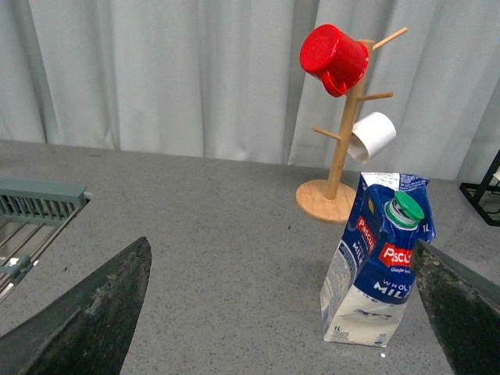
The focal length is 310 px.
- How far is the milk from me, looking through this camera? Report lengths in m.
- 0.276 m.
- Not the pixel distance, the real one: how far is the metal rack at (x=31, y=227) from the red mug at (x=331, y=57)? Report lengths in m.
- 0.602 m.
- Can the hand, opened 0.2 m, get around the red mug? Answer yes or no.
- Yes.
